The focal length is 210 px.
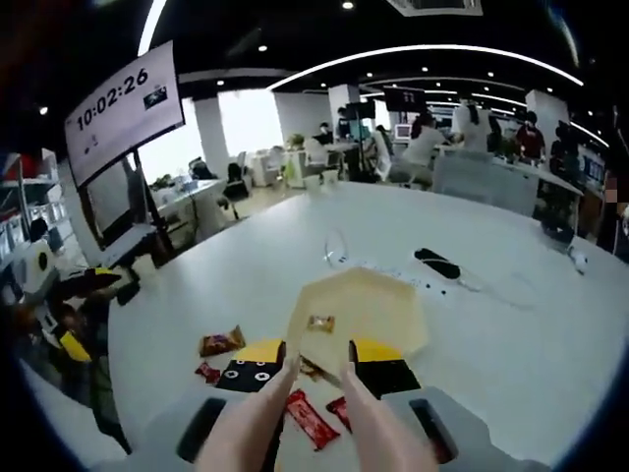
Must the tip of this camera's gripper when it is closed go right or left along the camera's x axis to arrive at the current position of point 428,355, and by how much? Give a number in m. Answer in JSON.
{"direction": "right", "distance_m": 0.144}

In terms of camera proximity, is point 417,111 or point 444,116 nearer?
point 417,111

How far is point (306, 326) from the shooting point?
309 millimetres

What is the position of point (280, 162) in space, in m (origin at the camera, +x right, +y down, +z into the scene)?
(-0.837, -1.790, 4.306)

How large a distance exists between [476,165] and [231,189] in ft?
7.523

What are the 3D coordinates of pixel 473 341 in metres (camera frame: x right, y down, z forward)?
(0.237, 0.150, 0.227)

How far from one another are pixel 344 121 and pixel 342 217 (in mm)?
4254

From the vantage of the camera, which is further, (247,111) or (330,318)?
(247,111)

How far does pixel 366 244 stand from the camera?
513 mm

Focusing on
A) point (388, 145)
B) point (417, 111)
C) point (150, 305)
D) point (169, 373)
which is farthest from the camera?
point (417, 111)

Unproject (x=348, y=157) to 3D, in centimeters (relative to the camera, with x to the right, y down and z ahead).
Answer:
(59.3, -170.2, 385.0)

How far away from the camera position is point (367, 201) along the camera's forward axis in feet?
2.552

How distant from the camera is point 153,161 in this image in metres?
3.131

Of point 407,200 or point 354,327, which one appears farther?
point 407,200

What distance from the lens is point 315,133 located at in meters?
5.952

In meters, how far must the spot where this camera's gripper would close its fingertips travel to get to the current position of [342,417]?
0.155

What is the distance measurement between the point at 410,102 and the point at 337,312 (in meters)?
2.840

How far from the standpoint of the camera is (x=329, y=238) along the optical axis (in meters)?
0.562

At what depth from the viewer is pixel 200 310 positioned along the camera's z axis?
374 mm

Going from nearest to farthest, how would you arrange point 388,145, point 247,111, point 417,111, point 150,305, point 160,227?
point 150,305
point 160,227
point 388,145
point 417,111
point 247,111

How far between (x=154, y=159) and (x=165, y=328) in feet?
15.276

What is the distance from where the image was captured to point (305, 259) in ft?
1.619

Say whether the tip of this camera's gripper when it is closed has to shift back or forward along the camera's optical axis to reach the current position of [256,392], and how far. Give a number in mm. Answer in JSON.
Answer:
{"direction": "back", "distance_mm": 72}

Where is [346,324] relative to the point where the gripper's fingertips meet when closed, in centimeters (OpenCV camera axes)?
(3.3, 7.3, 18.0)

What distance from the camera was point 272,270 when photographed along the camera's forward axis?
0.468 m

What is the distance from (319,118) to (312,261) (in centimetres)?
678.8

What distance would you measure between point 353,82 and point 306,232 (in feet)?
21.715
